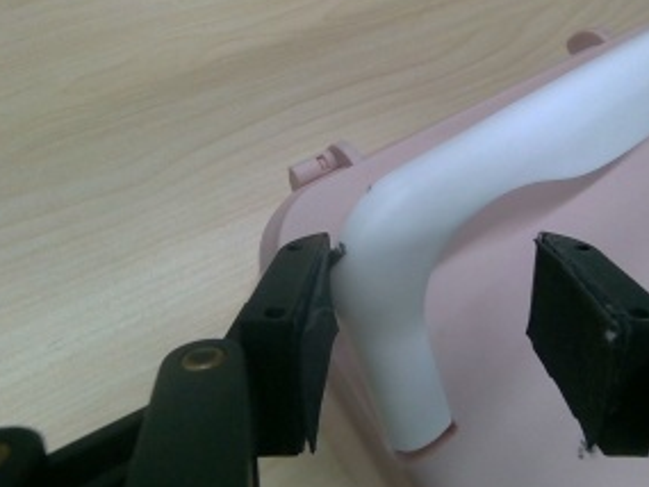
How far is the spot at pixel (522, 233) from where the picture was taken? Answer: It's about 15.7 cm away.
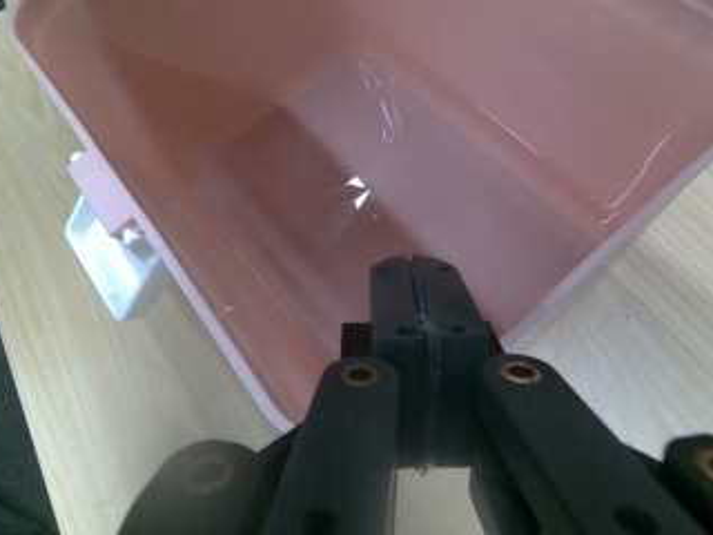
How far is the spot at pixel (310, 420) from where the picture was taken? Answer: It's about 6.3 cm away.
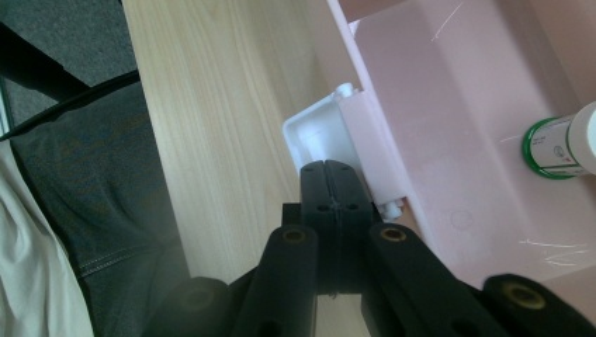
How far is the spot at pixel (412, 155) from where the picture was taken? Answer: It's about 20.6 cm away.
